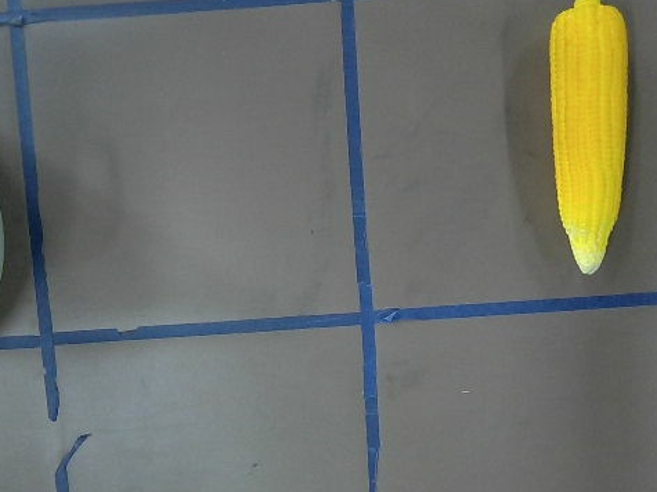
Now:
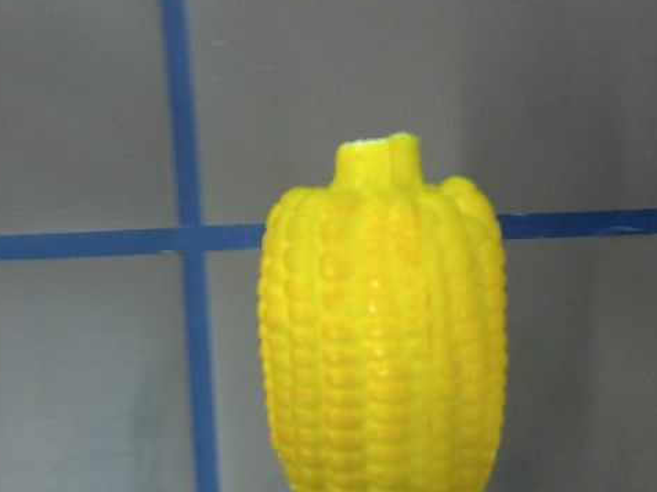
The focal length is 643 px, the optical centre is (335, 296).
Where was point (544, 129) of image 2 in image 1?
out of view
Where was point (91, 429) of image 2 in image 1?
[291, 103]
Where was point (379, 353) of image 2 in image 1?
out of view
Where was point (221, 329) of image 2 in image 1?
[363, 43]
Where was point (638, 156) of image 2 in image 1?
out of view
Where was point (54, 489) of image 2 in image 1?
[270, 139]
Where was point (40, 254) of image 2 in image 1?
[263, 4]
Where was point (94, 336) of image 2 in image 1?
[293, 49]
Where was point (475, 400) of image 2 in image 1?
moved
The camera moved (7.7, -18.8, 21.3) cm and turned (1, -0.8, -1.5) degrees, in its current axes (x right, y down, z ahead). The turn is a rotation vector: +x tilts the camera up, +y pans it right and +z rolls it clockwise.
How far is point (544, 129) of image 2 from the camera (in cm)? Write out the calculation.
Same point in image 1: out of view, so can't triangulate
Depth by eye ≈ 24.5 cm
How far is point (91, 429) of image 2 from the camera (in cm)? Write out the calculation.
Same point in image 1: (291, 103)
Lens distortion: small
Without the rotation = (291, 103) rotated by (-1, 0.8, 1.5) degrees = (305, 114)
Shift in y = 114 - 429 = -315 px
Pixels from centre = 114 - 296 = -182 px
Depth = (focal length · move down - pixels from centre · move ahead) / shift = (643 · (-18.8) - (-182) · 21.3) / (-315) = (-12088.4 - (-3876.6)) / (-315) = -8211.8 / (-315) = 26.1 cm
